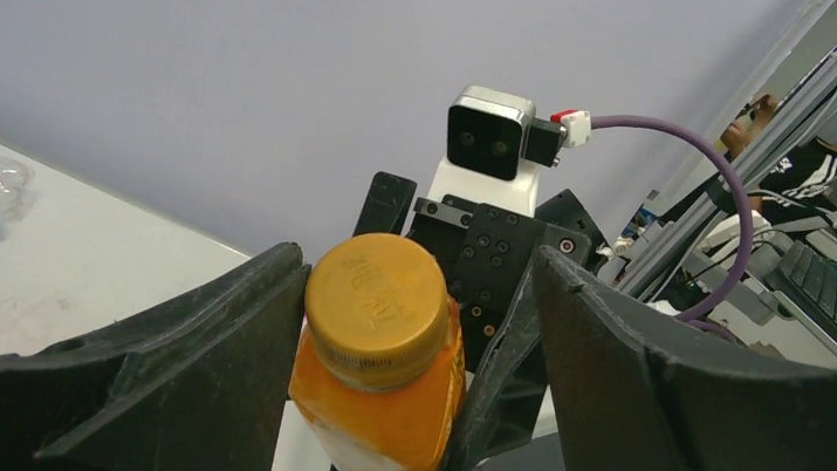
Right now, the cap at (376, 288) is 0.7 inches from the gripper tips.
